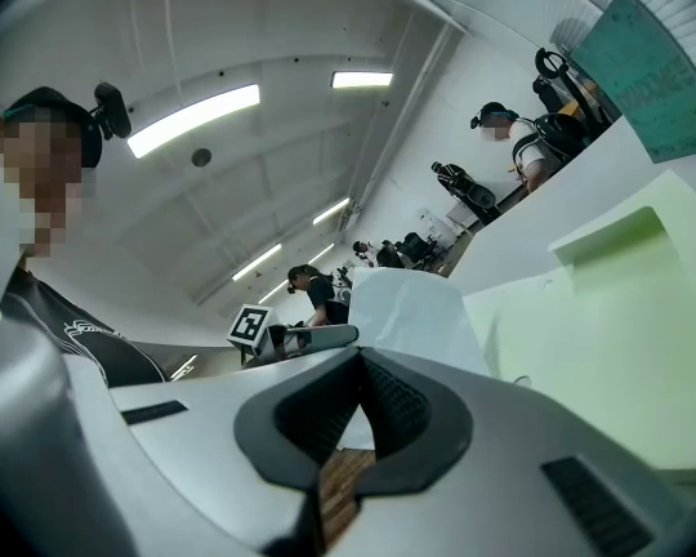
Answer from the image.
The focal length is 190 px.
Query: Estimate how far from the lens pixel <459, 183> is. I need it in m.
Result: Approximately 2.54 metres.
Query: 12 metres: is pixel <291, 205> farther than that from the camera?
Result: No.
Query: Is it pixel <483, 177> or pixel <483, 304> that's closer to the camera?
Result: Pixel <483, 304>.
